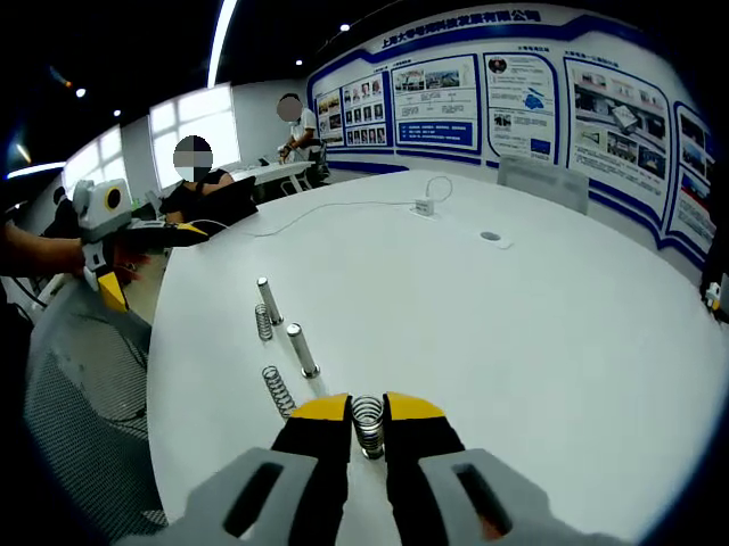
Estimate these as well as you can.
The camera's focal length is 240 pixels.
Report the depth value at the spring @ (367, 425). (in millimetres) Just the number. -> 105
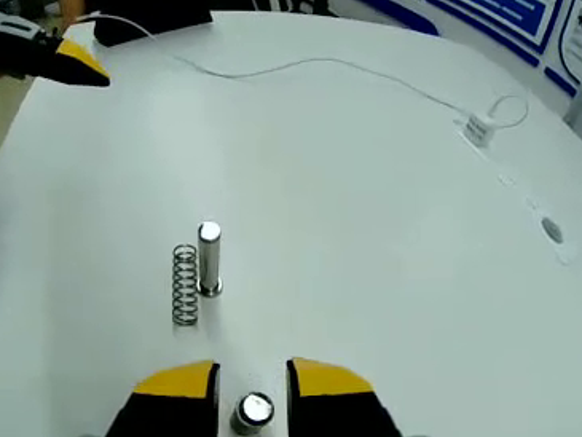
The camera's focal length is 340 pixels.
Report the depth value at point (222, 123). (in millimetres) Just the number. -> 330
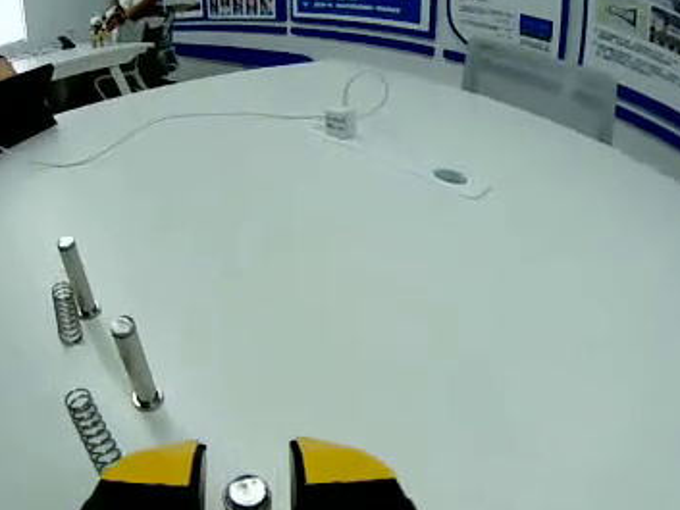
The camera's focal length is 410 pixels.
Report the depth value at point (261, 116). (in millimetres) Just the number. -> 612
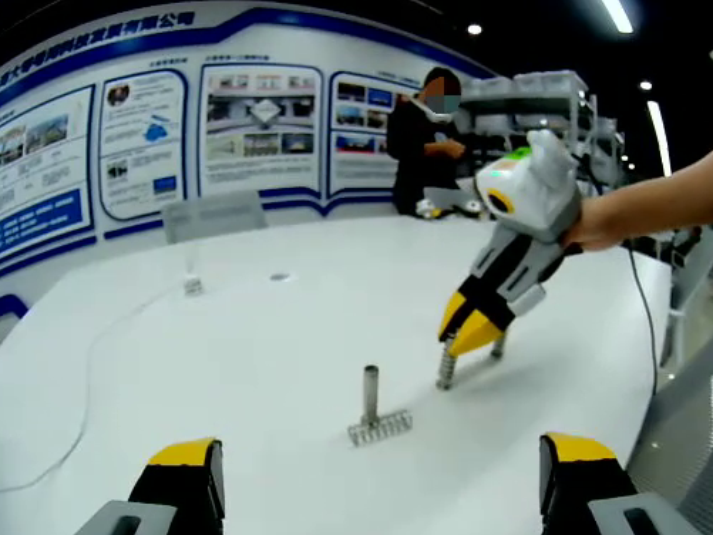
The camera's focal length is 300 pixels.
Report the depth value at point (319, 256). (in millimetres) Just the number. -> 719
